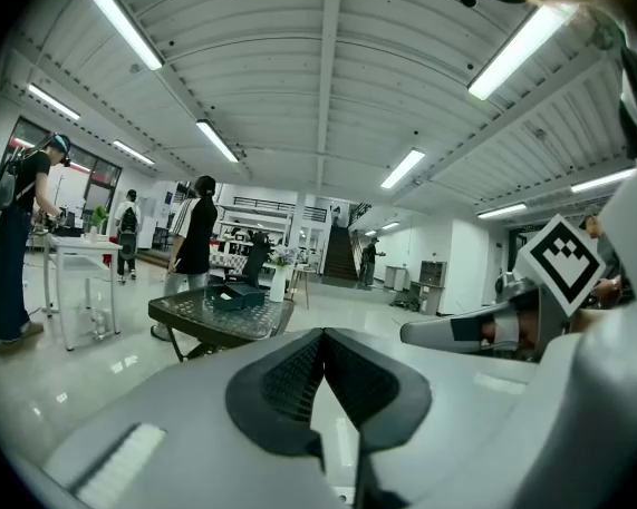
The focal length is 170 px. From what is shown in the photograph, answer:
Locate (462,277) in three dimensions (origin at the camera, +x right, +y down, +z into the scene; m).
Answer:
(3.485, 0.597, 3.296)

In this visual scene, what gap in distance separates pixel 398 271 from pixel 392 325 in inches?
99.87

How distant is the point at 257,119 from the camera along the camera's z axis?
206.9cm

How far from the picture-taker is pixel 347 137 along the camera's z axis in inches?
89.35

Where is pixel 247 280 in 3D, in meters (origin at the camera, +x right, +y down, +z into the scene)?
(-0.833, 0.301, 1.880)

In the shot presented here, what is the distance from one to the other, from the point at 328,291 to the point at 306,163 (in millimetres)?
3122

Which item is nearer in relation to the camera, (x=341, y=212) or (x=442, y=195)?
(x=442, y=195)

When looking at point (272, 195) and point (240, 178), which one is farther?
point (272, 195)

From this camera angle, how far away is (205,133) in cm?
189.1

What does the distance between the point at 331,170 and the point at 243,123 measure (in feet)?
6.539

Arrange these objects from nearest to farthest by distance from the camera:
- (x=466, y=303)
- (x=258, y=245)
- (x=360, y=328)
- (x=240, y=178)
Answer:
1. (x=258, y=245)
2. (x=360, y=328)
3. (x=466, y=303)
4. (x=240, y=178)

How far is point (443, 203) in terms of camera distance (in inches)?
143.58

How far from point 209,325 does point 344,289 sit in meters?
3.961

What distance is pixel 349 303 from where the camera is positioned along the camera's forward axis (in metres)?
3.857

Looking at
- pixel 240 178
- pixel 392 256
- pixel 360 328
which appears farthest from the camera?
pixel 392 256

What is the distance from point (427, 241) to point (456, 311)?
201.3 centimetres

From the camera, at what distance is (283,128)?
7.400ft

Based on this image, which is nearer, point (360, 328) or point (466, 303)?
point (360, 328)

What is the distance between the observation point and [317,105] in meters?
1.709

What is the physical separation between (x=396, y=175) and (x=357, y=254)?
8.558ft

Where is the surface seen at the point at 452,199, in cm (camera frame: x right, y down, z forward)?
(330.5, -134.5, 335.1)

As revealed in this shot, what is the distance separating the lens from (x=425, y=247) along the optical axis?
165.99 inches

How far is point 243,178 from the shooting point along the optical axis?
13.834 ft
